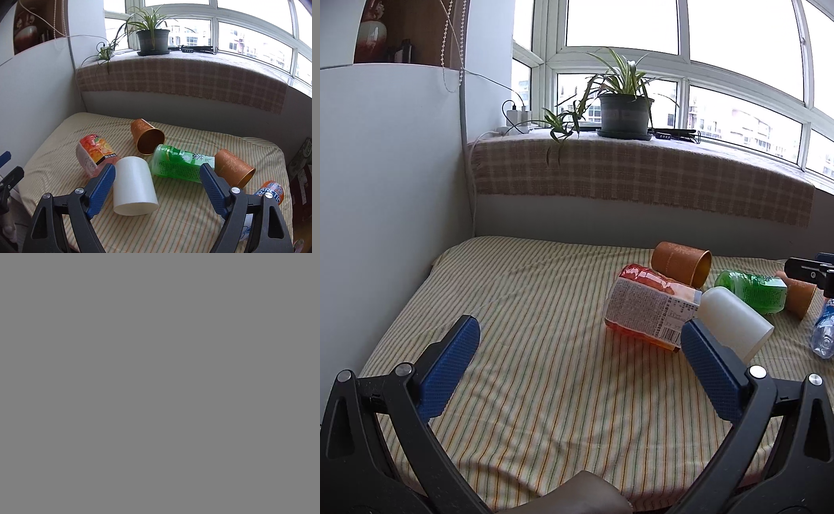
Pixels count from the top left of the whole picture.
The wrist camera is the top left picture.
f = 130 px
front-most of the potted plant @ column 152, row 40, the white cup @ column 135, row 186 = white cup
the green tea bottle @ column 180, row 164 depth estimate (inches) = 8.6
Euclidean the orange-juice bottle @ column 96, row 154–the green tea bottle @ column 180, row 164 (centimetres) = 15.8
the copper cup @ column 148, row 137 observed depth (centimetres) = 32.1
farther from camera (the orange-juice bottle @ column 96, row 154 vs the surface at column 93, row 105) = surface at column 93, row 105
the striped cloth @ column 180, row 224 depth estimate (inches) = 6.8
